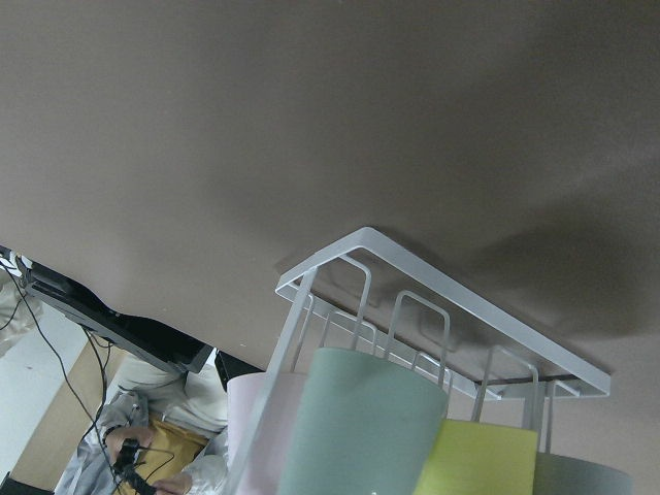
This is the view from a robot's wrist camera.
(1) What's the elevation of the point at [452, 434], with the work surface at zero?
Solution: Its height is 0.091 m.
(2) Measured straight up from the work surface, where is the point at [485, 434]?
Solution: Its height is 0.086 m.
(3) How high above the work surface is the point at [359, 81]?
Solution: Its height is 0.000 m.
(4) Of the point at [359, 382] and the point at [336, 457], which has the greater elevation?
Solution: It's the point at [336, 457].
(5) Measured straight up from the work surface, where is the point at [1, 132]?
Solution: It's 0.000 m up.
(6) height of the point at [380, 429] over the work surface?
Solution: Its height is 0.108 m.
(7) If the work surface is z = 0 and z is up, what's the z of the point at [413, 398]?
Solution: It's 0.090 m up.
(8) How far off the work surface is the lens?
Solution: It's 0.151 m up.
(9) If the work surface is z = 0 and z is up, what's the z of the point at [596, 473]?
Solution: Its height is 0.080 m.
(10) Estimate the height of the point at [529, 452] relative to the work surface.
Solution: Its height is 0.085 m.
